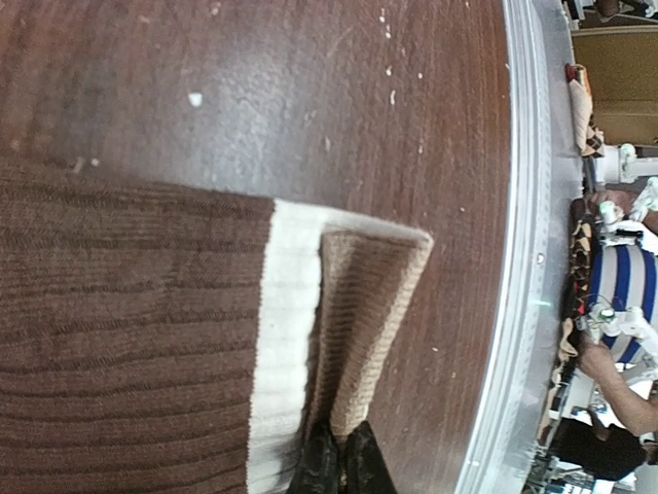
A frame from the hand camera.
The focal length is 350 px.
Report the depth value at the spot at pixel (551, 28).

35.5 centimeters.

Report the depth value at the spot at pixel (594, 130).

49.5 centimeters.

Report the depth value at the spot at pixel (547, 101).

28.8 centimeters.

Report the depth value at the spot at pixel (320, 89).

8.4 centimeters.

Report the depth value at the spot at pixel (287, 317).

8.3 centimeters.

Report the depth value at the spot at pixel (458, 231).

15.0 centimeters.

